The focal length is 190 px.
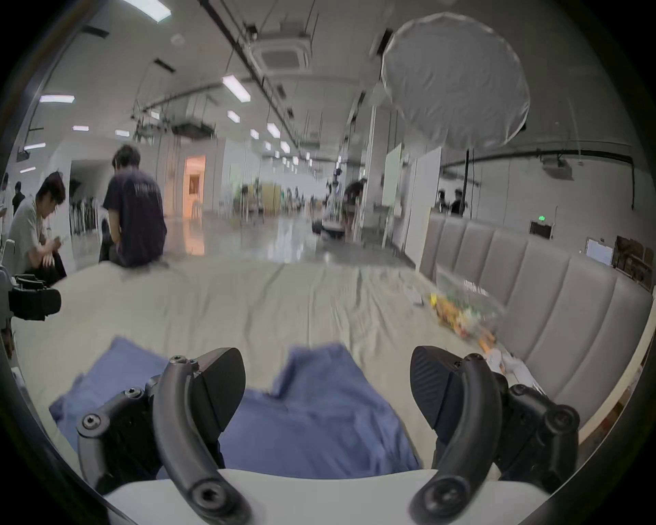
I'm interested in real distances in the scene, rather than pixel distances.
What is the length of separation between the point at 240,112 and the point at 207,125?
132.3 cm

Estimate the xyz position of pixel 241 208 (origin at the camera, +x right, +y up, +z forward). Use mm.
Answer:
(-2995, 1851, 6067)

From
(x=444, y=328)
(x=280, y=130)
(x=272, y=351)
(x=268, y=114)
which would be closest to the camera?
(x=272, y=351)

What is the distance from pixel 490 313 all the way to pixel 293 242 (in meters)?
3.500

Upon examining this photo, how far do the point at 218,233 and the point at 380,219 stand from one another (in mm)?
4145

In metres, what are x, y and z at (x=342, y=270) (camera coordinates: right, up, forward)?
(0.070, -0.041, 0.976)

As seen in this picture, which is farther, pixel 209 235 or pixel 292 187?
pixel 292 187

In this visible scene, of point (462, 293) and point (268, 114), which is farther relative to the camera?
point (268, 114)

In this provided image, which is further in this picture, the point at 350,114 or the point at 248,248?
the point at 350,114

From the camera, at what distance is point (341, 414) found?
0.895ft

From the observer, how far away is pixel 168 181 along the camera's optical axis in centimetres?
510.1

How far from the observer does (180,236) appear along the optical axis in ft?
11.458

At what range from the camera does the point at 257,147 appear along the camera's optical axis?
248.26 inches

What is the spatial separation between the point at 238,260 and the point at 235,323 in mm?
560

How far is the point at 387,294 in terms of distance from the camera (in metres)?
0.758

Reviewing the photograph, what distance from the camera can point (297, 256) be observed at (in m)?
2.872

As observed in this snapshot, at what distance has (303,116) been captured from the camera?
5975 mm

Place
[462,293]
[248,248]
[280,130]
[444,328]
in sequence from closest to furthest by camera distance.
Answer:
[462,293] → [444,328] → [248,248] → [280,130]

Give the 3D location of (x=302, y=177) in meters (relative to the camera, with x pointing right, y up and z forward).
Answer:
(-0.967, 3.196, 6.777)

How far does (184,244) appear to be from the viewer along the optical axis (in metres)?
2.980

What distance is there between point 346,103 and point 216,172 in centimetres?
517.5

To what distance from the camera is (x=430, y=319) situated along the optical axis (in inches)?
23.15

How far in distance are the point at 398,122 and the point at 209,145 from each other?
662.9 cm
